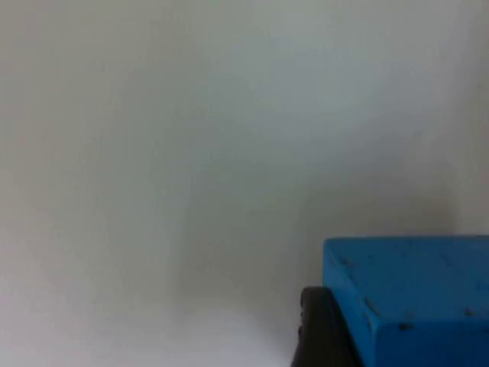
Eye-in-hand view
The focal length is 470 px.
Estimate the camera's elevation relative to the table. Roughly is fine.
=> about 12 centimeters
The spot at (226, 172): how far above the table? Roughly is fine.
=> about 0 centimeters
